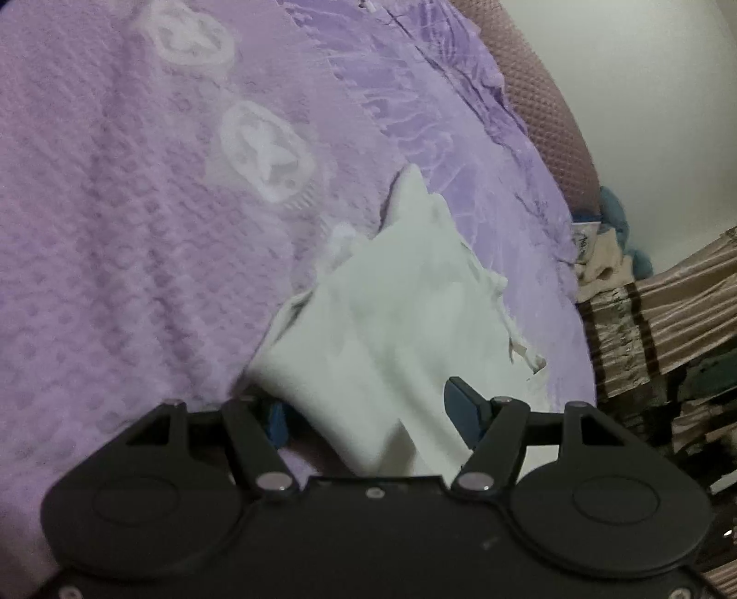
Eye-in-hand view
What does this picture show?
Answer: A dark gripper is positioned over a crumpled whitish cloth on a purple bedspread, with a pale wall and other fabrics in the background.
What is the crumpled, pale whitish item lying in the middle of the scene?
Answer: It is a piece of cloth, possibly a garment.
Range to the purple bedspread near column 137, row 230?
Answer: 10.9 centimeters.
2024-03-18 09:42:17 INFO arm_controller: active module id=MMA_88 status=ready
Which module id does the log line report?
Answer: MMA_88
Is pixel column 260, row 370 further back in the scene than pixel column 518, row 92? Reply YES or NO.
Answer: NO.
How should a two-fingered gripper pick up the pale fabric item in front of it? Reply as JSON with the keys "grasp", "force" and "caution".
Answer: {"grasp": "pinch a raised fold of the fabric between the fingers", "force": "light but firm enough to stop it slipping", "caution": "lift slowly and avoid pinching the bedding underneath"}
Is pixel column 382, row 173 nearer to the point the photo was taken from than pixel column 151, row 129? Reply YES or NO.
Answer: NO.
Identify the one closer to the camera: pixel column 645, row 302 or pixel column 161, row 297.
Answer: Pixel column 161, row 297.
